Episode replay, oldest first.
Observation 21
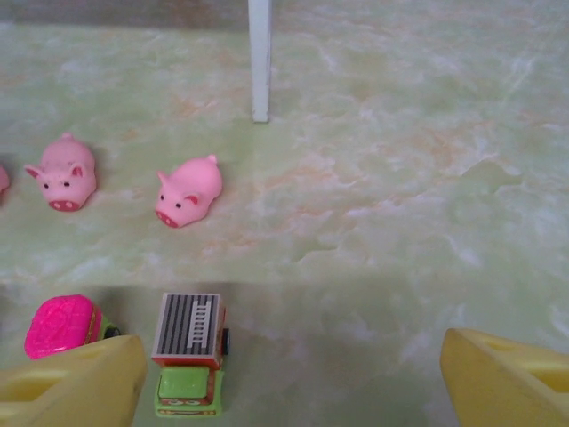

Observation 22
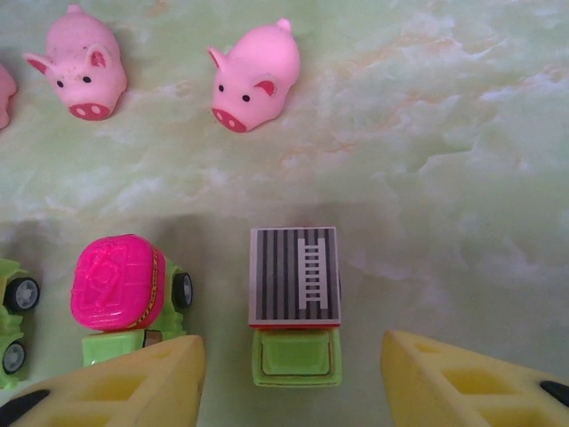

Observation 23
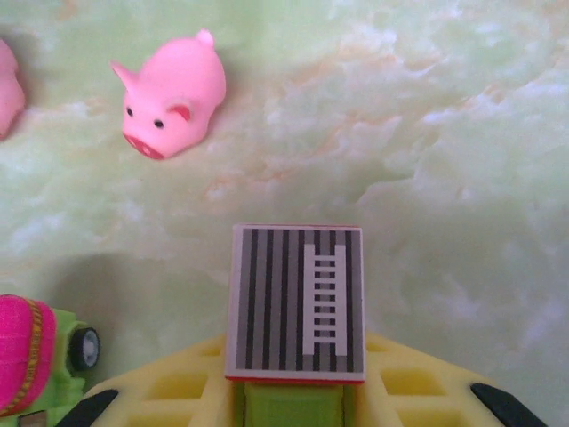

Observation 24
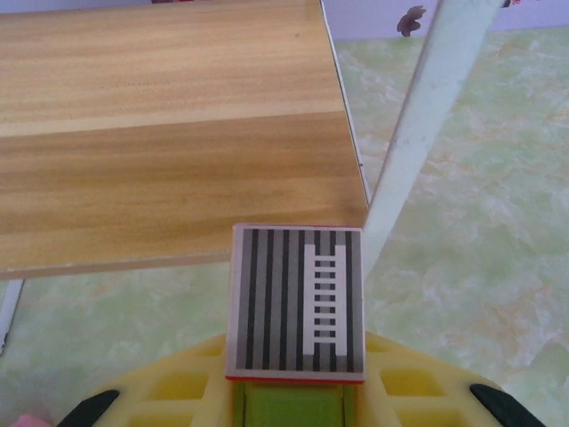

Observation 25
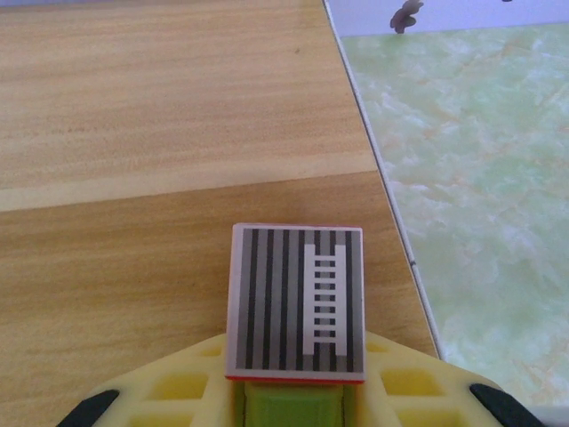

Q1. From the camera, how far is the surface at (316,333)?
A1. 65 mm

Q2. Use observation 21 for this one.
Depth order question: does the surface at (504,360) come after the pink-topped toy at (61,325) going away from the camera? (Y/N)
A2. N

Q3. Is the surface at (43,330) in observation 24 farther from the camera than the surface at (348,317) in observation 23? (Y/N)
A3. Y

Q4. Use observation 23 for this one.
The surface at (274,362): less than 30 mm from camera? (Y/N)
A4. N

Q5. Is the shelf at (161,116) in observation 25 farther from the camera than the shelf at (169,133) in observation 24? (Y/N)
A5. N

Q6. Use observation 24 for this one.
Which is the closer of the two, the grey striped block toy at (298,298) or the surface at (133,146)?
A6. The grey striped block toy at (298,298)

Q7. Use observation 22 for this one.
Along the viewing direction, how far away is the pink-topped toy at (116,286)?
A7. 103 mm

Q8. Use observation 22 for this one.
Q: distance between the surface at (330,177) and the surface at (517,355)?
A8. 96 mm

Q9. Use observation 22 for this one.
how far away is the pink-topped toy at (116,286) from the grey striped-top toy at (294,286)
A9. 53 mm

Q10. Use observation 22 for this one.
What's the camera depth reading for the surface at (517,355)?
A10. 123 mm

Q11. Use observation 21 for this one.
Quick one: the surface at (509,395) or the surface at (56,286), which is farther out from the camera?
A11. The surface at (56,286)

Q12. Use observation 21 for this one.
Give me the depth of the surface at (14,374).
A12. 70 mm

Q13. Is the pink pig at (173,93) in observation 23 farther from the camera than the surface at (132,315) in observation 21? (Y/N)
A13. N

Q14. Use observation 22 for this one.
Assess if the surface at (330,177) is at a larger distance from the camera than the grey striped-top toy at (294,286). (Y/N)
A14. Y

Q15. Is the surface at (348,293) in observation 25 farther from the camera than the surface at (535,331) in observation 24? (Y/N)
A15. N

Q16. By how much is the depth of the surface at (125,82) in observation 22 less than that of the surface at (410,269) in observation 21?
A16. 48 mm

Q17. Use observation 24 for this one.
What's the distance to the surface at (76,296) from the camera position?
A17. 306 mm

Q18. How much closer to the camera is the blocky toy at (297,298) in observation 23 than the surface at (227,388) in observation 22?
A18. 58 mm

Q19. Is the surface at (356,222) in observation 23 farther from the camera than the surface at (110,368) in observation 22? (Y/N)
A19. Y

